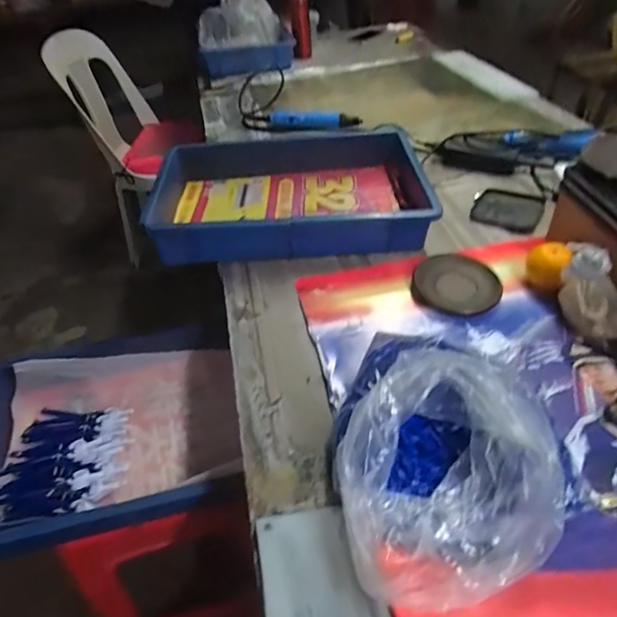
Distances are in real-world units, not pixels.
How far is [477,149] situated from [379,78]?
1.856 ft

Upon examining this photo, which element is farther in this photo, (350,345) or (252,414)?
(350,345)

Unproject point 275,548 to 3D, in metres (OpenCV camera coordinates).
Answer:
(-0.028, 0.203, 0.387)

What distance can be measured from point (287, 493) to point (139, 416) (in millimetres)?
372

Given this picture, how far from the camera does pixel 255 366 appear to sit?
0.549 m

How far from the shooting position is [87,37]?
5.348 feet

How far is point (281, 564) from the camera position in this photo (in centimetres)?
37.6

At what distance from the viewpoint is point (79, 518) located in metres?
0.526

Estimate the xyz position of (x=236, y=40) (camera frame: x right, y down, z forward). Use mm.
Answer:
(-223, -834, 1427)

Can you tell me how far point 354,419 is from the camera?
0.391 m

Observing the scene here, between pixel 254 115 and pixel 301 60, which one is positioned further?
pixel 301 60

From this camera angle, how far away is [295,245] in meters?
0.687

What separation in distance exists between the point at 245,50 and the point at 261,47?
5.3cm

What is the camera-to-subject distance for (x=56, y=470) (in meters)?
0.606

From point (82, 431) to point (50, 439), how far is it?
0.056 metres

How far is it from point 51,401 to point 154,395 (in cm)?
16.3

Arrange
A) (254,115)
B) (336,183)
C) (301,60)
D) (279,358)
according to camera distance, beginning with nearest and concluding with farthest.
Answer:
(279,358)
(336,183)
(254,115)
(301,60)

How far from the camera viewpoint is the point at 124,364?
74.7 centimetres

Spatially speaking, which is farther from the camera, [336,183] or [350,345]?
[336,183]

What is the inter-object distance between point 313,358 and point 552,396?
10.53 inches

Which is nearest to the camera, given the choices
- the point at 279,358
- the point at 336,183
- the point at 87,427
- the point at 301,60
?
the point at 279,358

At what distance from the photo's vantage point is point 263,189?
0.863 m

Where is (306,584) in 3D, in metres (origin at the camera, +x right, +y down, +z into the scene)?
(-0.001, 0.217, 0.361)
